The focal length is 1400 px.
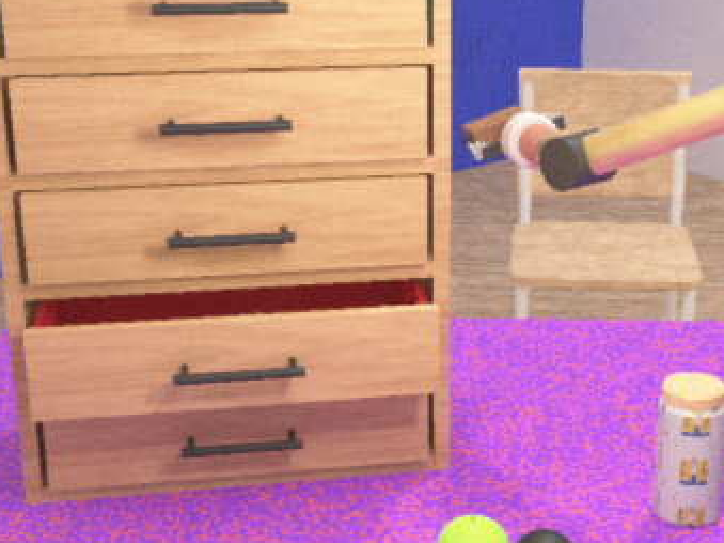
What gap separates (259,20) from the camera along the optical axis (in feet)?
4.47

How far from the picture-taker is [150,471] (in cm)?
150.9

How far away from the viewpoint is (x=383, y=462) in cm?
153.8

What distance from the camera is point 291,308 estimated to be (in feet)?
5.24

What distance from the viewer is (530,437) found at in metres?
1.63

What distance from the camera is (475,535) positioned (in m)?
1.30

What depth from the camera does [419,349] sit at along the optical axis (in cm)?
141.7

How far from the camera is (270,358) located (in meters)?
1.40

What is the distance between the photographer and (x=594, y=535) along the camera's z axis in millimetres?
1416
